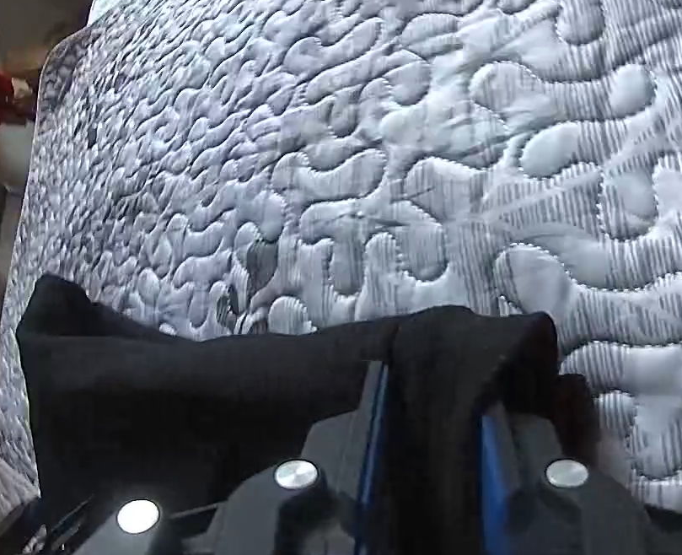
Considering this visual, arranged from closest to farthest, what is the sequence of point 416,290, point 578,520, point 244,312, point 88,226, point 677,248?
point 578,520
point 677,248
point 416,290
point 244,312
point 88,226

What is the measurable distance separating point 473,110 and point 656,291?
0.08m

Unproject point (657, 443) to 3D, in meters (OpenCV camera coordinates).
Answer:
(0.077, 0.043, 0.107)

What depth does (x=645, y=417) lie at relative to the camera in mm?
110

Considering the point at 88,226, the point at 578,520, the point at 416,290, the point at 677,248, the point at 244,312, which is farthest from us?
the point at 88,226

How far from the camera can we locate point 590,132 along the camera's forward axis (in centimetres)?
13.1

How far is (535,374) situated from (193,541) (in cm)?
8.6

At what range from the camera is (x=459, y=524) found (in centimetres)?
10.8

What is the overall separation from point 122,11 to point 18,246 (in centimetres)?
35.7

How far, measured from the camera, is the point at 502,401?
105mm

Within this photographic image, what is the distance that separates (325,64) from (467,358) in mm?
160

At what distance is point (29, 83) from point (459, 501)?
2441 millimetres

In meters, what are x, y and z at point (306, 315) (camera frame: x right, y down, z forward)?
(-0.013, 0.014, 0.197)

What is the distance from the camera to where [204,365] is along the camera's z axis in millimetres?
171

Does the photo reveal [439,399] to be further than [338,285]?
No

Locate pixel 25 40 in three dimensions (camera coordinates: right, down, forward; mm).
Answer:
(-1620, -1109, 2028)

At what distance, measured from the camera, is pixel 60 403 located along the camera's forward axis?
212 millimetres

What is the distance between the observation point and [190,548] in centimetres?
7.2

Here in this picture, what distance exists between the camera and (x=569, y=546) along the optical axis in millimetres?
62

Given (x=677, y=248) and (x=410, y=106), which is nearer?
(x=677, y=248)

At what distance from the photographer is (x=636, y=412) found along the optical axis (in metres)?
0.11

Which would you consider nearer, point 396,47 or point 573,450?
point 573,450

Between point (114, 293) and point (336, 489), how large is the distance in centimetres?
29.5
